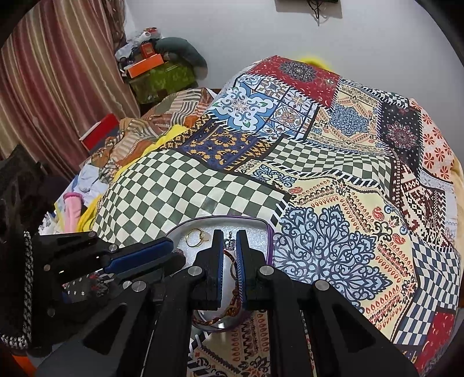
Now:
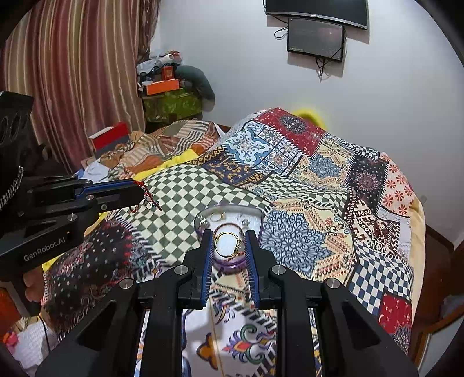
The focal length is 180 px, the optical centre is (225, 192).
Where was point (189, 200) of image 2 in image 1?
[159, 209]
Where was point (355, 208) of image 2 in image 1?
[402, 179]
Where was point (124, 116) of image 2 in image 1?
[115, 107]
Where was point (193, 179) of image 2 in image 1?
[163, 173]
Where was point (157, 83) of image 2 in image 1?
[138, 64]
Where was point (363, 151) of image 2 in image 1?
[390, 98]
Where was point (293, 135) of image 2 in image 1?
[302, 83]
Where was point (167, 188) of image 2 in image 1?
[131, 196]
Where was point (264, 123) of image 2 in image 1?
[261, 74]
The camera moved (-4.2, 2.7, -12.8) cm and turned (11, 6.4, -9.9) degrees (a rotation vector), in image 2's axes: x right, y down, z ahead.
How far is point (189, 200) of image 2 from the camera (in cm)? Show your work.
In image 1: (159, 209)
Lens distortion: small
Without the rotation = (159, 209) rotated by (-11, -6.4, 9.9) degrees = (127, 232)
Shift in x = 127 - 189 = -62 px
Pixels from centre = 127 - 225 = -98 px
Depth = (focal length * move right - pixels from centre * move ahead) / shift = (180 * (-4.2) - (-98) * (-12.8)) / (-62) = (-756 - 1254.4) / (-62) = -2010.4 / (-62) = 32.4 cm
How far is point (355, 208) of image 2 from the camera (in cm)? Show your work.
In image 1: (402, 179)
Lens distortion: too large to triangulate
Depth ~ 33.7 cm
